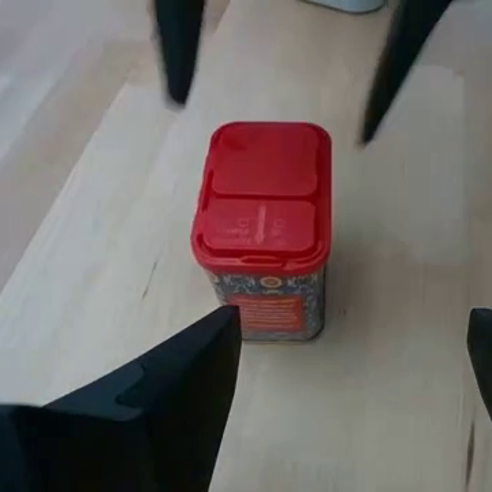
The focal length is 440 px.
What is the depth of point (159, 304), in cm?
22.3
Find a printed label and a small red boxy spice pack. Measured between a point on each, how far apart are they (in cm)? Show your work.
Printed label: at (269, 312), depth ≈ 17.6 cm
Small red boxy spice pack: at (264, 220), depth ≈ 15.0 cm
Offset in the image plane ≈ 3.5 cm
Depth offset = 17.6 − 15.0 = 2.6 cm
Distance = √(offset in the image plane² + depth offset²) = √(3.5² + 2.6²) = 4.4 cm
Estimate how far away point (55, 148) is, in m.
0.28
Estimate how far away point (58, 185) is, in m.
0.26
